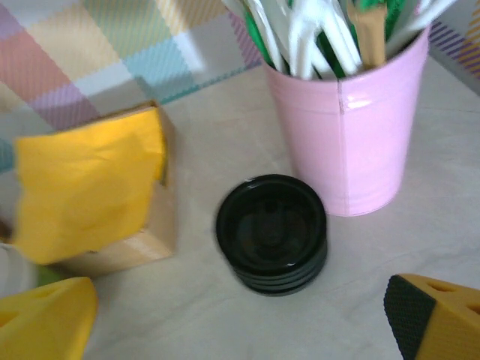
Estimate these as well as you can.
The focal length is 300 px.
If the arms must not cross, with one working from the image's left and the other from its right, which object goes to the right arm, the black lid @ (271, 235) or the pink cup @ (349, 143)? the pink cup
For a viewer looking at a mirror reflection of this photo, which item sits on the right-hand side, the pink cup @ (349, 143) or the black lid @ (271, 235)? the black lid
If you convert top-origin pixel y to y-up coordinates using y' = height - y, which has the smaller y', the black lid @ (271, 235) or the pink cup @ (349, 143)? the black lid
